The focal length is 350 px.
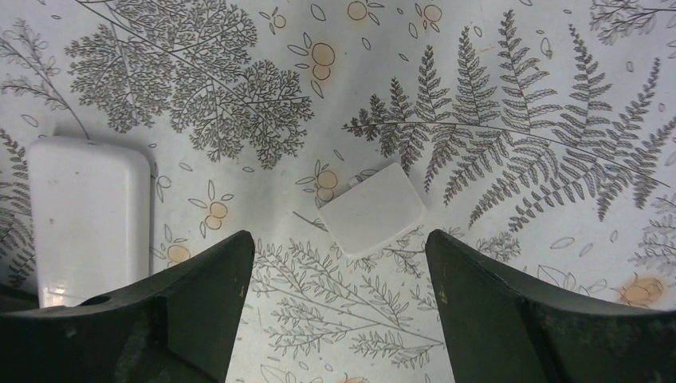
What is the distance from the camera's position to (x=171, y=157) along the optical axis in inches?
6.97

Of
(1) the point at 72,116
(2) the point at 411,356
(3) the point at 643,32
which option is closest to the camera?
(3) the point at 643,32

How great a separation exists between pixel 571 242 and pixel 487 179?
0.195 ft

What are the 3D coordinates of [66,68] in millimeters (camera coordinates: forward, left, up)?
(166, 134, 62)

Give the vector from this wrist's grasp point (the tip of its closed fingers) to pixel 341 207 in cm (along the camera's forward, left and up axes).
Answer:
(2.6, -0.1, 1.2)

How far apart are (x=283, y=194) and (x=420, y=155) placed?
73 mm

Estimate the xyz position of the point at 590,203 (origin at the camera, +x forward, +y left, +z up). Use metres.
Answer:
(0.175, -0.128, -0.004)

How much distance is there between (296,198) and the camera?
18.0 cm

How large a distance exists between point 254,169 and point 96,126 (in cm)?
8.3

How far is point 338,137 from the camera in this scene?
17.1 centimetres

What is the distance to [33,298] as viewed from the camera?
20.0 centimetres

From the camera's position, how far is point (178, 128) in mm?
173

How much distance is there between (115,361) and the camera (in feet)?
0.200

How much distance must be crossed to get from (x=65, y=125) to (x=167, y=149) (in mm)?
53

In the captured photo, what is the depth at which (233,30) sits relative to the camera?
15.9 centimetres

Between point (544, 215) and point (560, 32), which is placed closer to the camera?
point (560, 32)

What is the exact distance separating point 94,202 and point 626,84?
0.258 m

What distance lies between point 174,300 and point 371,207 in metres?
0.109

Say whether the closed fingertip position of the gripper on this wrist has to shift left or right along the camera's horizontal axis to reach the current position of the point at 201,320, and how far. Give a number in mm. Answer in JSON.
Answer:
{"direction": "left", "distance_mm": 38}

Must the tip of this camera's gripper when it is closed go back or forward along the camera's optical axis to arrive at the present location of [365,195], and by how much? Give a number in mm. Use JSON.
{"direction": "forward", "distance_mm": 24}

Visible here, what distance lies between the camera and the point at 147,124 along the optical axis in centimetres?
17.3

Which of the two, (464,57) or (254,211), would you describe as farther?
(254,211)

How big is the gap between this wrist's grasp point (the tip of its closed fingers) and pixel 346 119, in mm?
58

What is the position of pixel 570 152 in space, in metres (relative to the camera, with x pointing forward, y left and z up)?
(0.168, -0.113, 0.021)

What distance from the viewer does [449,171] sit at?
0.173 metres

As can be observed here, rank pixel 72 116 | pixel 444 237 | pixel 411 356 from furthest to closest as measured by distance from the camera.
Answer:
pixel 411 356, pixel 72 116, pixel 444 237

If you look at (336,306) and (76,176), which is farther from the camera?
(336,306)
